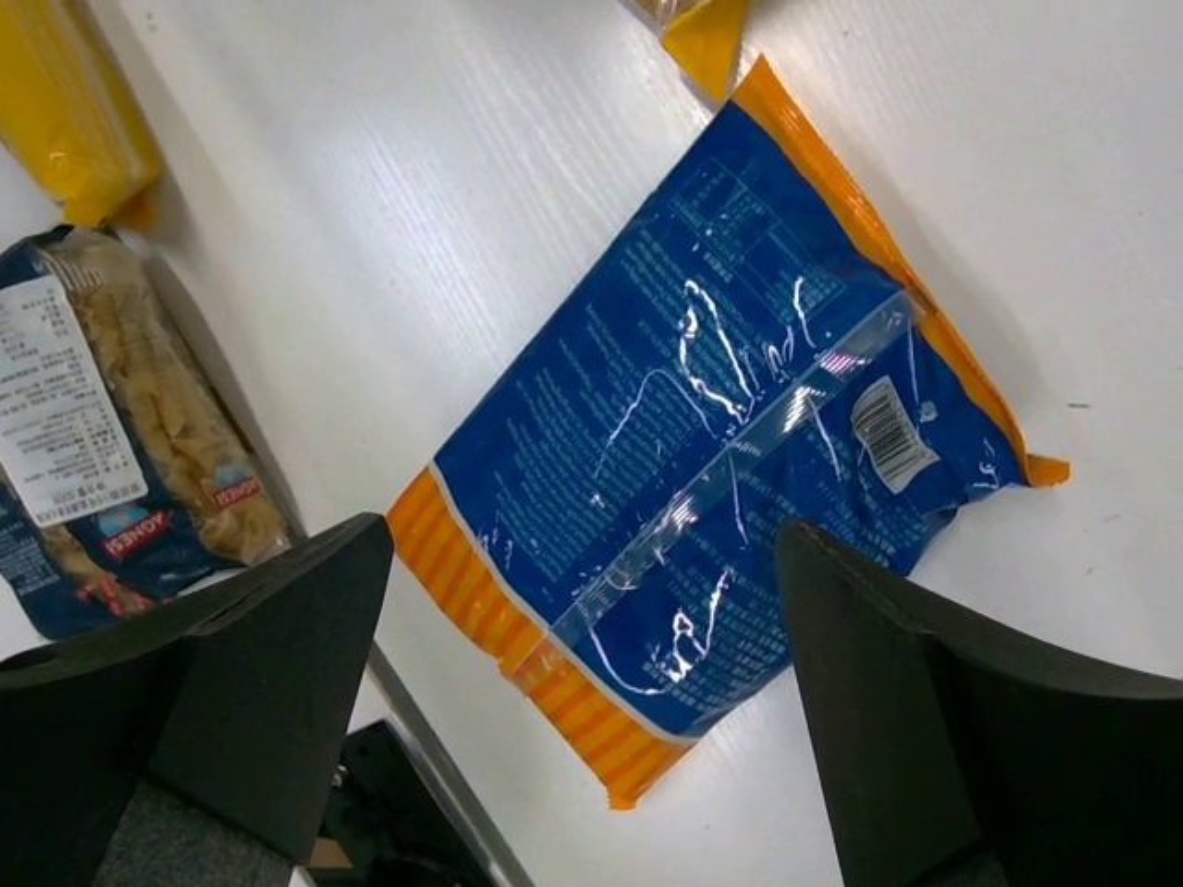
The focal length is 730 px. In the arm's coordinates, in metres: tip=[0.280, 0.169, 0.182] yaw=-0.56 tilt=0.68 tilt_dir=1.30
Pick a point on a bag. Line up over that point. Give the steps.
Bag: pixel (740, 416)
Where the gripper would land: (672, 416)
Offset right in the image ≈ 0.025 m
Offset up in the image ≈ 0.002 m
Image right, in the arm's axes = (cos(yaw), sin(yaw)) = (cos(-0.56), sin(-0.56)) = (0.847, -0.531)
Image up, in the arm's axes = (-sin(yaw), cos(yaw)) = (0.531, 0.847)
Move = offset right * image right + offset up * image up = 0.025 * (0.847, -0.531) + 0.002 * (0.531, 0.847) = (0.022, -0.012) m
Target = tip + move = (0.280, 0.169) + (0.022, -0.012) = (0.302, 0.157) m
Length of the move = sqrt(0.022^2 + (-0.012)^2) = 0.025 m
Already lined up (within 0.02 m)? 0.025 >= 0.02, so no
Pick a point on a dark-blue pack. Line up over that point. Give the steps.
Dark-blue pack: pixel (109, 444)
Where the gripper would land: (672, 416)
Offset right in the image ≈ -0.242 m
Offset up in the image ≈ -0.020 m
Image right, in the arm's axes = (cos(yaw), sin(yaw)) = (cos(-0.56), sin(-0.56)) = (0.847, -0.531)
Image up, in the arm's axes = (-sin(yaw), cos(yaw)) = (0.531, 0.847)
Move = offset right * image right + offset up * image up = -0.242 * (0.847, -0.531) + (-0.020) * (0.531, 0.847) = (-0.216, 0.112) m
Target = tip + move = (0.280, 0.169) + (-0.216, 0.112) = (0.064, 0.281) m
Length of the move = sqrt((-0.216)^2 + 0.112^2) = 0.243 m
Already lined up (within 0.02 m)? 0.243 >= 0.02, so no
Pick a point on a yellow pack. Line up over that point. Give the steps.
Yellow pack: pixel (65, 100)
Where the gripper would land: (672, 416)
Offset right in the image ≈ -0.267 m
Offset up in the image ≈ 0.125 m
Image right, in the arm's axes = (cos(yaw), sin(yaw)) = (cos(-0.56), sin(-0.56)) = (0.847, -0.531)
Image up, in the arm's axes = (-sin(yaw), cos(yaw)) = (0.531, 0.847)
Move = offset right * image right + offset up * image up = -0.267 * (0.847, -0.531) + 0.125 * (0.531, 0.847) = (-0.160, 0.248) m
Target = tip + move = (0.280, 0.169) + (-0.160, 0.248) = (0.120, 0.417) m
Length of the move = sqrt((-0.160)^2 + 0.248^2) = 0.295 m
Already lined up (within 0.02 m)? 0.295 >= 0.02, so no
